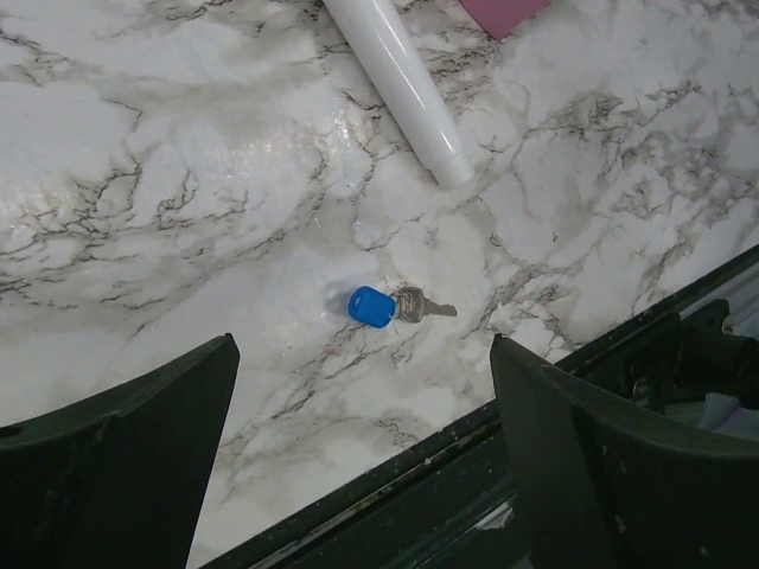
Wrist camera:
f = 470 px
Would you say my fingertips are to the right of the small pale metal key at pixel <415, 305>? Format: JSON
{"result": false}
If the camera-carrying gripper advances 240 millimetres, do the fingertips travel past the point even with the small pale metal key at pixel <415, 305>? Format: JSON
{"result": true}
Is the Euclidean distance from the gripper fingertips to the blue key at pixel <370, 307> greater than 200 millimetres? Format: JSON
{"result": false}
